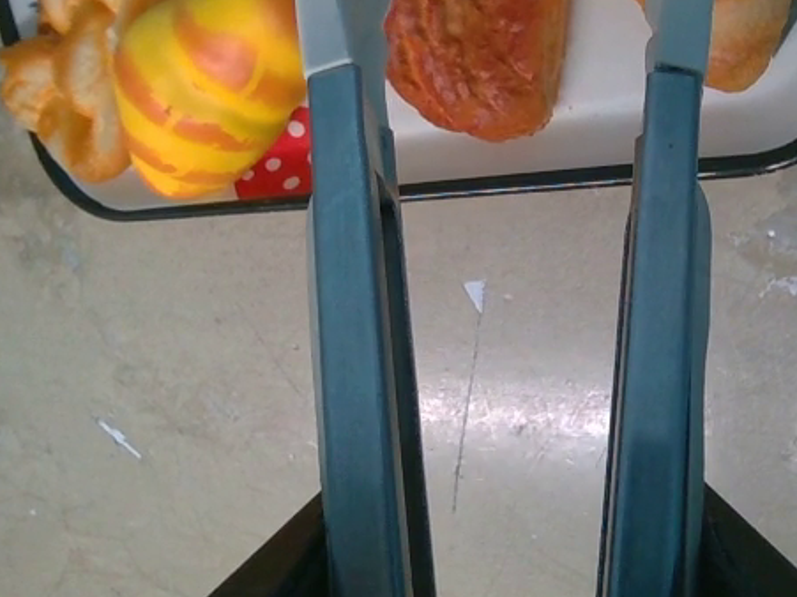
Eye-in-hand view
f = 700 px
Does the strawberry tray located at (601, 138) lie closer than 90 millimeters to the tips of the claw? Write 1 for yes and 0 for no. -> 0
